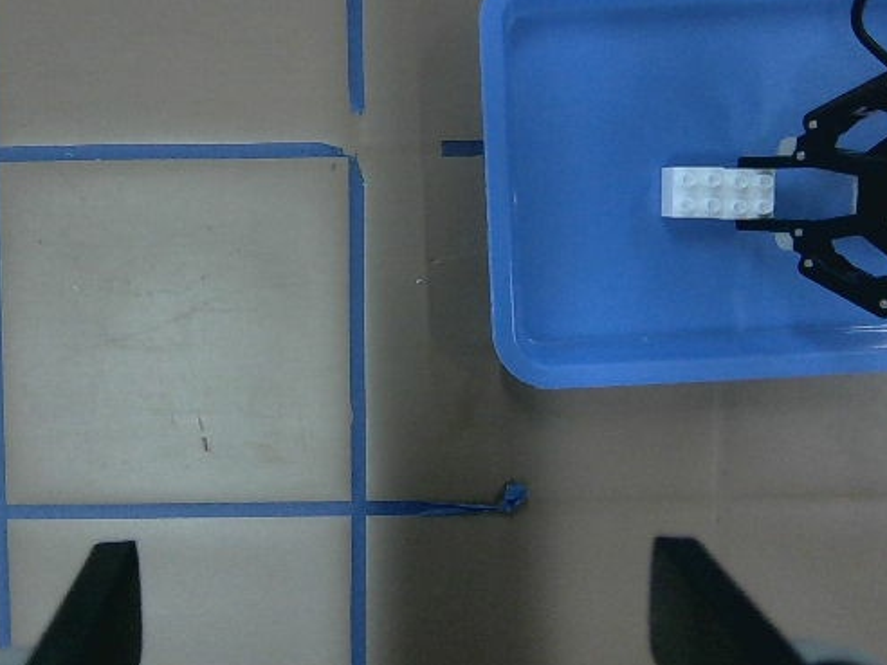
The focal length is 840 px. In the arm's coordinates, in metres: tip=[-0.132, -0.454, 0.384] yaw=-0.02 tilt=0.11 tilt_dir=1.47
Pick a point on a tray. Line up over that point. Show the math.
Tray: pixel (502, 173)
Where the gripper would land: (354, 330)
Error right in the image ~ 0.093 m
Error up in the image ~ 0.099 m
Image right, in the arm's axes = (cos(yaw), sin(yaw)) = (cos(-0.02), sin(-0.02)) = (1.000, -0.020)
Image up, in the arm's axes = (-sin(yaw), cos(yaw)) = (0.020, 1.000)
Move = error right * image right + error up * image up = 0.093 * (1.000, -0.020) + 0.099 * (0.020, 1.000) = (0.095, 0.097) m
Goal = tip + move = (-0.132, -0.454) + (0.095, 0.097) = (-0.037, -0.357) m
Distance to move = sqrt(0.095**2 + 0.097**2) = 0.136 m
Lined up before moving (within 0.02 m)? 0.136 >= 0.02, so no
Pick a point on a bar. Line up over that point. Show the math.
Bar: pixel (718, 191)
Where the gripper would land: (354, 330)
Error right in the image ~ 0.230 m
Error up in the image ~ 0.085 m
Image right, in the arm's axes = (cos(yaw), sin(yaw)) = (cos(-0.02), sin(-0.02)) = (1.000, -0.020)
Image up, in the arm's axes = (-sin(yaw), cos(yaw)) = (0.020, 1.000)
Move = error right * image right + error up * image up = 0.230 * (1.000, -0.020) + 0.085 * (0.020, 1.000) = (0.232, 0.080) m
Goal = tip + move = (-0.132, -0.454) + (0.232, 0.080) = (0.100, -0.374) m
Distance to move = sqrt(0.232**2 + 0.080**2) = 0.245 m
Lined up before moving (within 0.02 m)? 0.245 >= 0.02, so no
